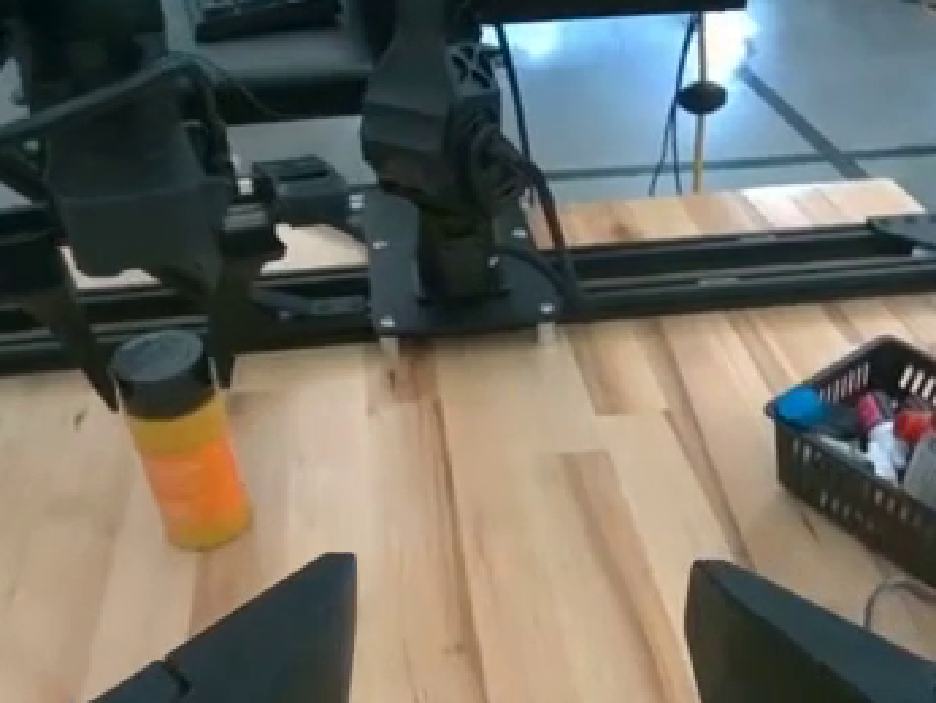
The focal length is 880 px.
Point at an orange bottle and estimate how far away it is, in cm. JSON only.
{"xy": [160, 369], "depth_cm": 40.5}
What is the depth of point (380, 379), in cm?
57.3
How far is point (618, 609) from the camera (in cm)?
42.7
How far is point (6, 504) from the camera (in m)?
0.496
